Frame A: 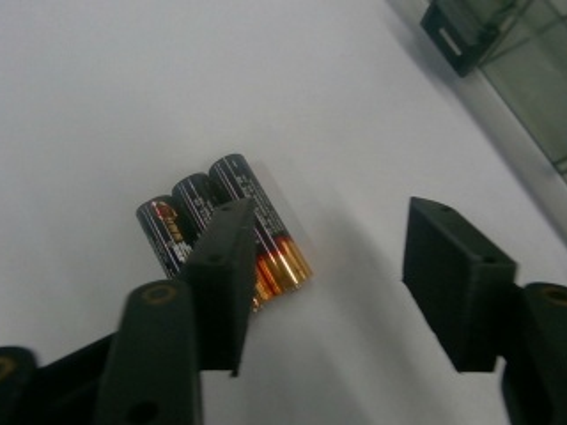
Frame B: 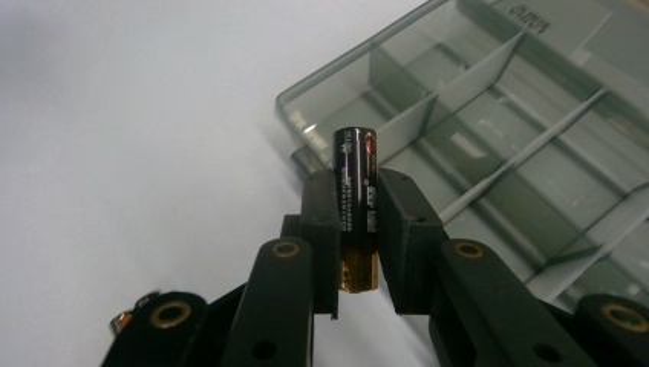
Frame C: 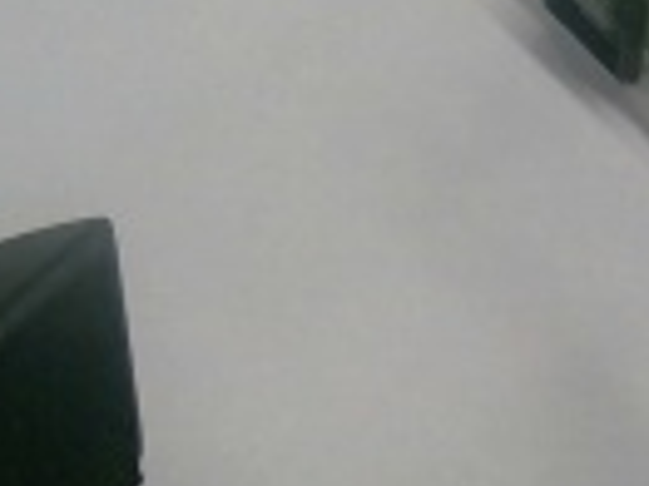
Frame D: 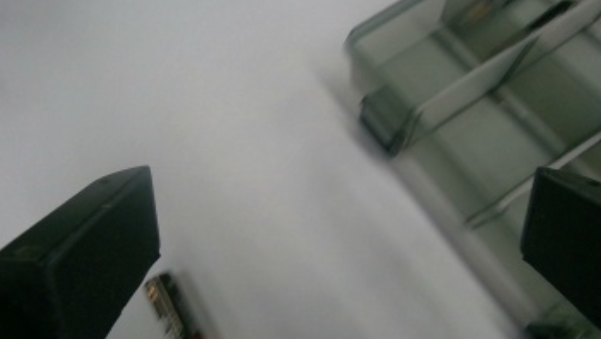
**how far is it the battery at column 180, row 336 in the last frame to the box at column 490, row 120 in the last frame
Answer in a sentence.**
The actual distance between the battery at column 180, row 336 in the last frame and the box at column 490, row 120 in the last frame is close to 18.4 cm.

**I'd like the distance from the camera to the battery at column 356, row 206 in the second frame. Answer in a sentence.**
The battery at column 356, row 206 in the second frame has a depth from the camera of 9.5 cm.

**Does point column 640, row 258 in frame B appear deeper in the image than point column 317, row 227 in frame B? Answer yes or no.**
yes

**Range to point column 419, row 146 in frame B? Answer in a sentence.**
Judging by eye, point column 419, row 146 in frame B is 19.8 cm from the camera.

